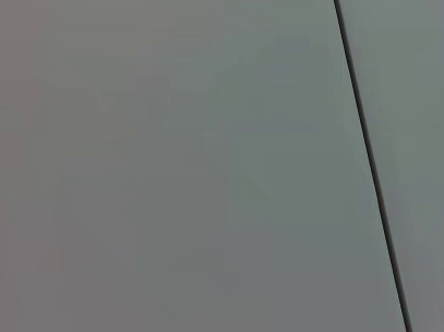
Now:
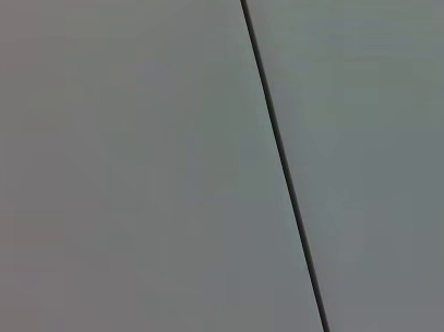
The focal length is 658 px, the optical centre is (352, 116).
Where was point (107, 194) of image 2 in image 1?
[224, 295]
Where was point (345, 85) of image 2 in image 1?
out of view
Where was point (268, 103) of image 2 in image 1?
[381, 208]
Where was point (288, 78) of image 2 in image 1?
[401, 183]
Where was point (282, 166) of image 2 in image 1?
[392, 273]
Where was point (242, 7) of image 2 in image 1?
[358, 111]
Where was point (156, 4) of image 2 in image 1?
[278, 108]
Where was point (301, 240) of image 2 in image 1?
out of view
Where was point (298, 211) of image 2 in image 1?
[408, 322]
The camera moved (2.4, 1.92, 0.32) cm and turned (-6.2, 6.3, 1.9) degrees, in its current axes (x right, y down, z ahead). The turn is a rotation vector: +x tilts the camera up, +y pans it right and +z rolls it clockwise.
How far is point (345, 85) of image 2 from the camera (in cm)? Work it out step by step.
Same point in image 1: out of view, so can't triangulate
Depth ≈ 38.5 cm
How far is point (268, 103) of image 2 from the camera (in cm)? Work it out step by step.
Same point in image 1: (381, 208)
Lens distortion: small
With the camera's turn undone = (381, 208) rotated by (6.2, -6.3, -1.9) degrees = (310, 136)
Disparity in x = 310 - 268 = 42 px
Pixels from centre = 310 - 352 = -42 px
Depth = (focal length * move right - pixels from centre * move ahead) / disparity = (658 * 2.4 - (-42) * 0.32) / 42 = (1579.2 - (-13.44)) / 42 = 1592.64 / 42 = 37.9 cm
